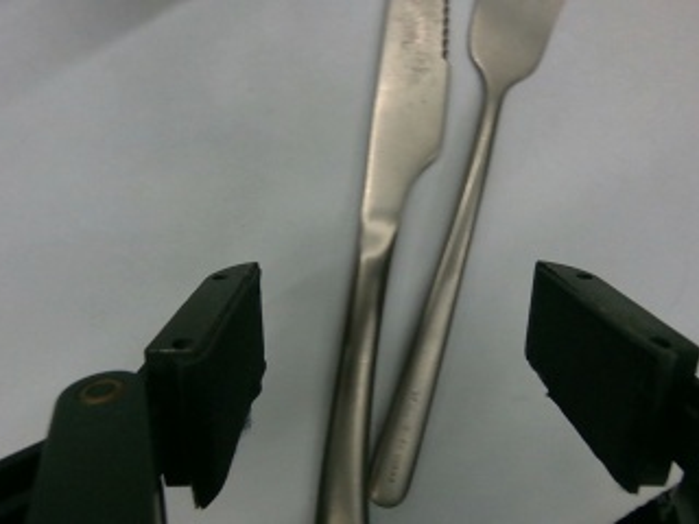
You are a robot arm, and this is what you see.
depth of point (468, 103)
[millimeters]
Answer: Around 139mm.
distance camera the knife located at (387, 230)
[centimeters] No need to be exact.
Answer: The depth is 14cm.
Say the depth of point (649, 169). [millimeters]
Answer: That's 144mm.
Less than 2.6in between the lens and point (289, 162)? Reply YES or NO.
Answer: NO
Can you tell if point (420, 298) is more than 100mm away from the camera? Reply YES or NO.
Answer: YES
